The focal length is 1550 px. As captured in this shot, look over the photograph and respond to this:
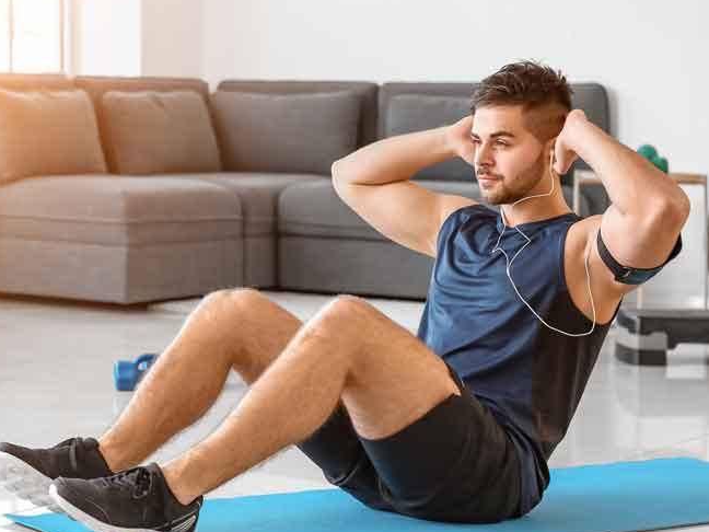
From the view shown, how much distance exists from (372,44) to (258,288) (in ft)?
5.03

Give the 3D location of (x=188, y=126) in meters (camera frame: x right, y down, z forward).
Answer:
(-0.79, -0.66, 7.34)

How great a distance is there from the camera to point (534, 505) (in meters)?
2.81

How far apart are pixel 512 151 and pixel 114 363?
2.32 m

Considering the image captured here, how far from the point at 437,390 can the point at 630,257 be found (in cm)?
38

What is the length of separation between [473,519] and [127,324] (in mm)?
3278

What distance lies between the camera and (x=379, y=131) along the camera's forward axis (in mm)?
7423

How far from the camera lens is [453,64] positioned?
7.50 m

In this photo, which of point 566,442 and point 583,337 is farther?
point 566,442

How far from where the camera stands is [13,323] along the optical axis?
5817mm

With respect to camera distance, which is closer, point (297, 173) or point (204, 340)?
point (204, 340)

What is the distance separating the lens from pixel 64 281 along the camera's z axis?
20.7 feet

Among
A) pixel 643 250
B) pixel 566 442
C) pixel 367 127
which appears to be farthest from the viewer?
pixel 367 127

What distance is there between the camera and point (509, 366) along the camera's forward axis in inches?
105

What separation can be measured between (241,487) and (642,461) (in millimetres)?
936

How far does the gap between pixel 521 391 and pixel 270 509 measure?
55cm

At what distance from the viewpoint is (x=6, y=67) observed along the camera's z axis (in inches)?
311

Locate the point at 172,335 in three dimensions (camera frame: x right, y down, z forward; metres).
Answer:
(-0.65, 0.25, 5.57)

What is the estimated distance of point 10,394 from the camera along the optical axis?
14.1 feet

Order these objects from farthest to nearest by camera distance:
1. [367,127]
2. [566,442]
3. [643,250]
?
[367,127], [566,442], [643,250]

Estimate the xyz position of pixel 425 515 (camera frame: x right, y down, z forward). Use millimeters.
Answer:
(125, 440, 2746)

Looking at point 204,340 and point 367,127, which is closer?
point 204,340

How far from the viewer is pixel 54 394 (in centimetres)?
430
